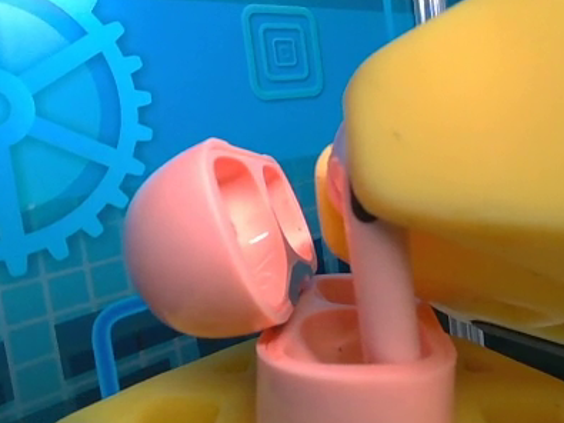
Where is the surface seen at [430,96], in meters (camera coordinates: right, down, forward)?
(0.013, -0.010, 0.049)

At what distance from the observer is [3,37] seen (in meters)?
0.502

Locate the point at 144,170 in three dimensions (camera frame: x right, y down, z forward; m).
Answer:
(-0.138, -0.043, 0.584)

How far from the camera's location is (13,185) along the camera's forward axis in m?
0.513

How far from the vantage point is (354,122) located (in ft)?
0.175

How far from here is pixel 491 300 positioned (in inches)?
2.81

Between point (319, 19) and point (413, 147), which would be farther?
point (319, 19)

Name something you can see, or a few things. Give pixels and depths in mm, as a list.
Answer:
- pink rounded-rectangular charging case (353,410): 50 mm

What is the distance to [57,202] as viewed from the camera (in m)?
0.535

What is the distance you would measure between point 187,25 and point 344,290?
1.881ft

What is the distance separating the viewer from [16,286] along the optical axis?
51.7 centimetres

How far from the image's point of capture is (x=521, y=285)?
2.59 inches

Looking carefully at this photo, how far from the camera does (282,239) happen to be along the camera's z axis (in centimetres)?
8.7

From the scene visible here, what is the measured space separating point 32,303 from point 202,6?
13.62 inches

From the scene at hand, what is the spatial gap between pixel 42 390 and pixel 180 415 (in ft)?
1.706

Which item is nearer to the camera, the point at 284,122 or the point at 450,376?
the point at 450,376

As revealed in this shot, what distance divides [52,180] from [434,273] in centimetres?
51.7

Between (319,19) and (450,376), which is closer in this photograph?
(450,376)
